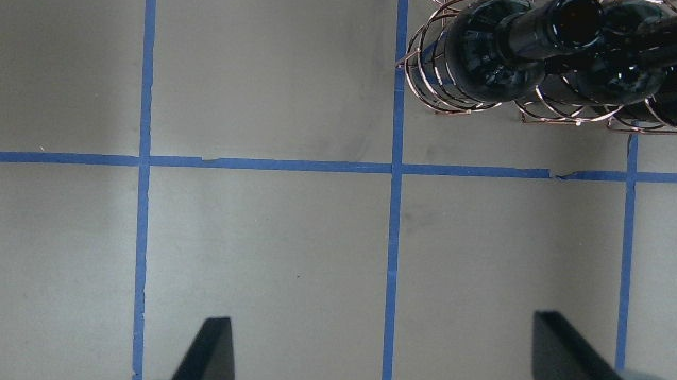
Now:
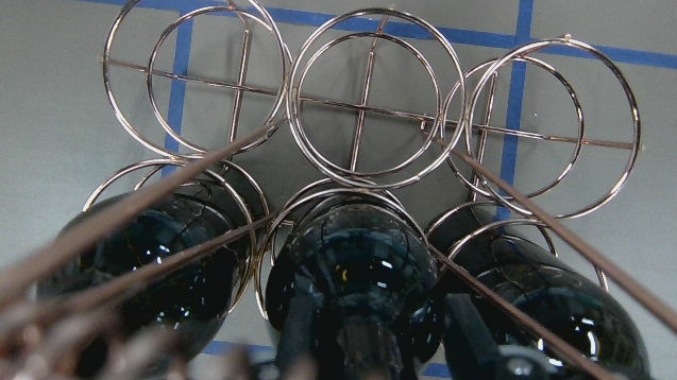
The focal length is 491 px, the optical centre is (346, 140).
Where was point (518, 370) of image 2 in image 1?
on the gripper
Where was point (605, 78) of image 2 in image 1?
out of view
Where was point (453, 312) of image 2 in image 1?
on the gripper
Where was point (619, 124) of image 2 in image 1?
out of view
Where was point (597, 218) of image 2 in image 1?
out of view
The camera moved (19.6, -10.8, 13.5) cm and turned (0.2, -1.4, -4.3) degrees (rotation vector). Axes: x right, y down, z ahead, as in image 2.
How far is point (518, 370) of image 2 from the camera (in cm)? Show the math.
Match in image 1: it moves with the camera, so can't triangulate
Estimated depth ~ 11.1 cm
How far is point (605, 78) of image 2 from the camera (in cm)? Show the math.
Match in image 1: out of view, so can't triangulate
Estimated depth ~ 34.7 cm
